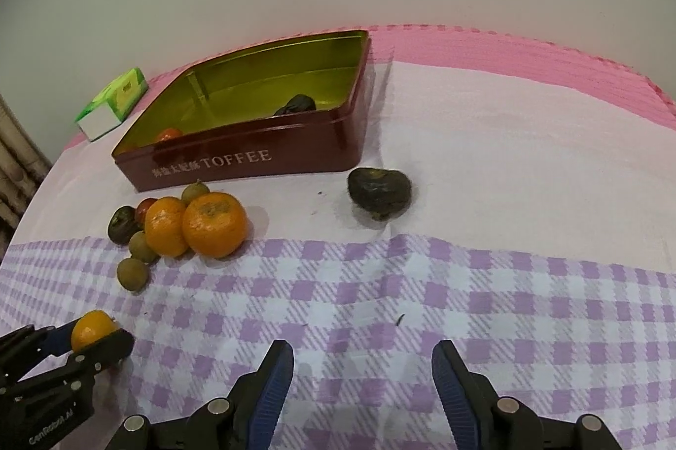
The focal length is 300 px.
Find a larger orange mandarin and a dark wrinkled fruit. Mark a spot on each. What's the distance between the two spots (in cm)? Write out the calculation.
Larger orange mandarin: at (214, 219), depth ≈ 16.1 cm
Dark wrinkled fruit: at (381, 192), depth ≈ 16.0 cm
Gap across the image ≈ 9.8 cm
Depth gap = 16.1 − 16.0 = 0.1 cm
Distance = √(gap across the image² + depth gap²) = √(9.8² + 0.1²) = 9.8 cm
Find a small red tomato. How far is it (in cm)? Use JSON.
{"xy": [170, 132], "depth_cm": 23.5}
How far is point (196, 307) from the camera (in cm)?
16.7
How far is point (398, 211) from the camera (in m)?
0.176
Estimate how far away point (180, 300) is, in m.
0.171
